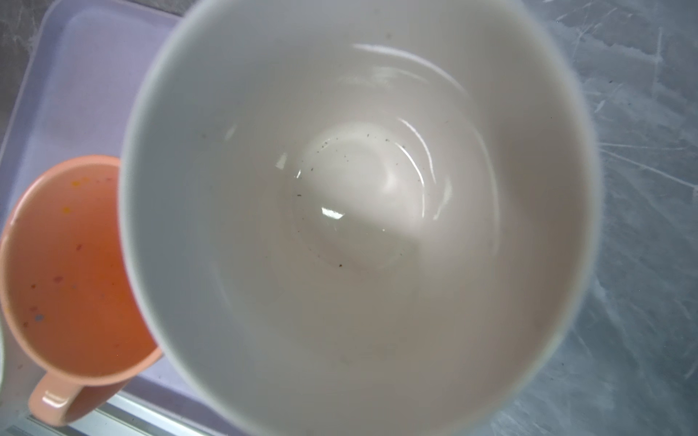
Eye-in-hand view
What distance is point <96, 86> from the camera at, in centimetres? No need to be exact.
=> 21 cm
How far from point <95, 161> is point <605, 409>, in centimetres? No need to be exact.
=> 34 cm
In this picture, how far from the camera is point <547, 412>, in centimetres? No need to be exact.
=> 18 cm
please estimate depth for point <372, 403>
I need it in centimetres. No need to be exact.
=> 6 cm
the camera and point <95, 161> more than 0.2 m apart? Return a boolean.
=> False
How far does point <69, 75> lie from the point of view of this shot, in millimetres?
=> 208 mm
